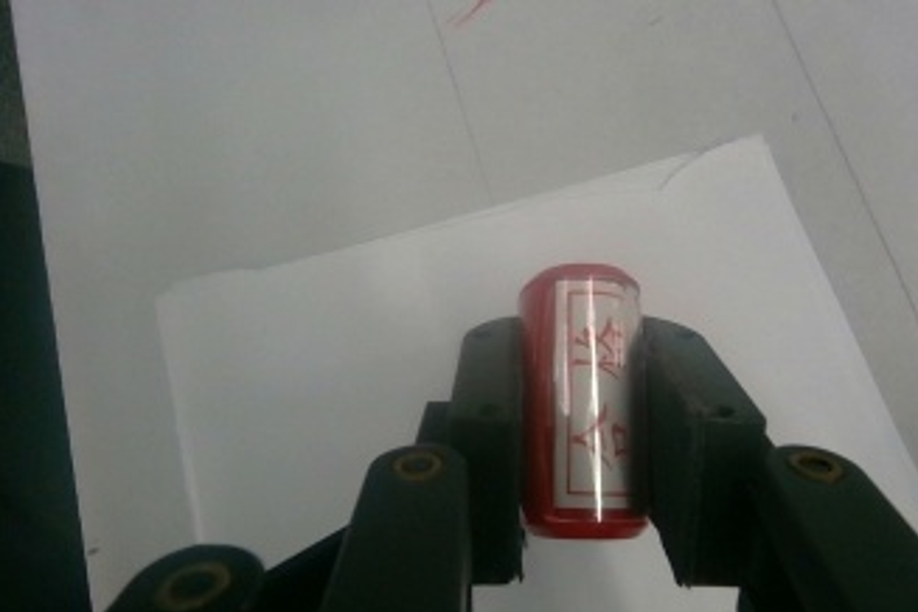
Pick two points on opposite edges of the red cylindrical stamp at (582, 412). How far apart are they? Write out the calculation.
Actual size ≈ 4.2 cm
Endpoints: (580, 265), (584, 537)
Size in the image = sqrt((584 - 580)^2 + (537 - 265)^2) = 272 px
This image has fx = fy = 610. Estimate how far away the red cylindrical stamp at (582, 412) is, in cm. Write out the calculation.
Distance from the camera = focal length * actual size / size in the image = 610 * 4.2 / 272 = 9.4 cm
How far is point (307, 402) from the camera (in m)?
0.137
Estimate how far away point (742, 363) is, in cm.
14.1
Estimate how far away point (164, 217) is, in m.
0.147
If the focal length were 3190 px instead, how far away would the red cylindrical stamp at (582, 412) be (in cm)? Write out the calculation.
Distance from the camera = focal length * actual size / size in the image = 3190 * 4.2 / 272 = 49.3 cm
